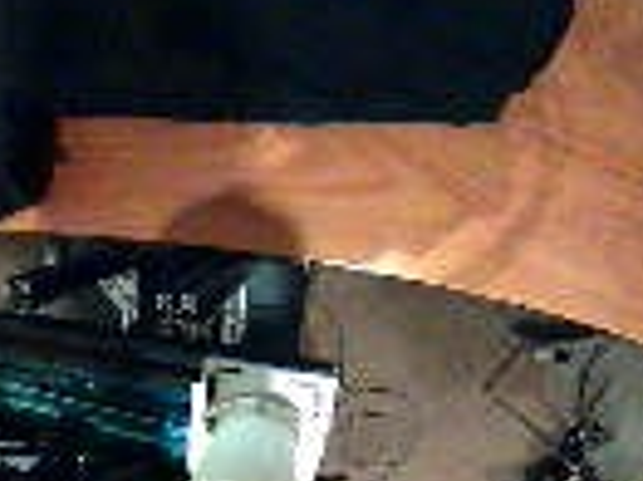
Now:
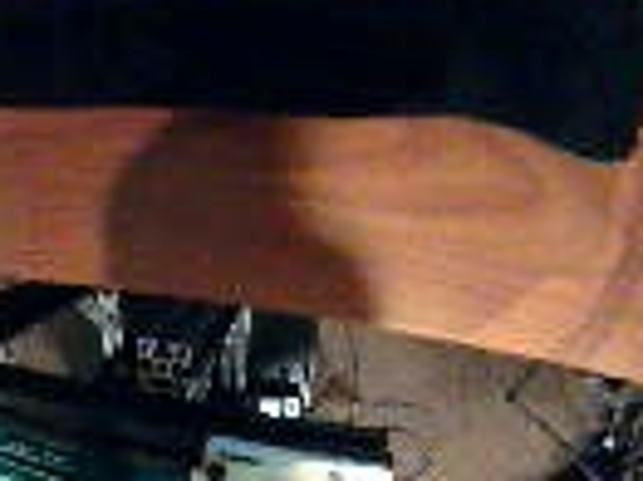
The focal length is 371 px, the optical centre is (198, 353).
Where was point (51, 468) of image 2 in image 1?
[78, 394]
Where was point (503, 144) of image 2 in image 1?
[370, 151]
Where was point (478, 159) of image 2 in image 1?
[355, 160]
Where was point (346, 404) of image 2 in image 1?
hidden
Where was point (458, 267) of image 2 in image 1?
[347, 221]
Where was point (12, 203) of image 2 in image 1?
[89, 185]
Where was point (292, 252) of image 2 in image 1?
[253, 215]
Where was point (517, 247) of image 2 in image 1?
[383, 208]
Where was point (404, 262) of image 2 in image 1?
[315, 219]
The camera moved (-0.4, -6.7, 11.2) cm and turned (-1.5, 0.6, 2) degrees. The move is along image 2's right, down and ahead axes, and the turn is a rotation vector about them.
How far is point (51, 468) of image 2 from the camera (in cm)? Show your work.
Same point in image 1: (78, 394)
Lens distortion: too large to triangulate
Depth by eye ~ 33.7 cm
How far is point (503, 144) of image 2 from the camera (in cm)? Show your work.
Same point in image 1: (370, 151)
Lens distortion: too large to triangulate
Depth by eye ~ 9.8 cm
